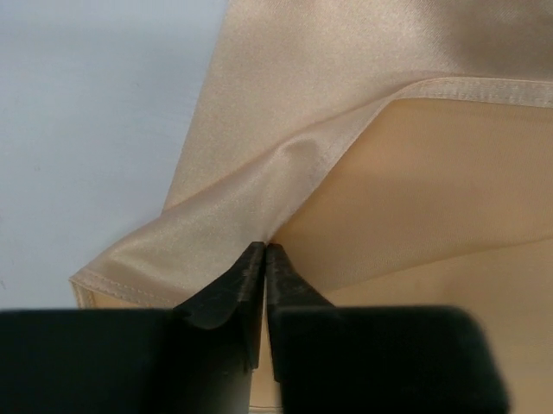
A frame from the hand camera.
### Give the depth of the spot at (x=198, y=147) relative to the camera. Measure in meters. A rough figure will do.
about 0.15 meters

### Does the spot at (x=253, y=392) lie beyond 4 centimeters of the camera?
yes

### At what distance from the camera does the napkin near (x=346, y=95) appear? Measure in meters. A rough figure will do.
about 0.13 meters

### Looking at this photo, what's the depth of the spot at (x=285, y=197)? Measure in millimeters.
about 144 millimeters

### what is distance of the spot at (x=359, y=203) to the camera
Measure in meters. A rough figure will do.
about 0.14 meters

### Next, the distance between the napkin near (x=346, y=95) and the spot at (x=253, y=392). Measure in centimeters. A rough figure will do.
about 11 centimeters

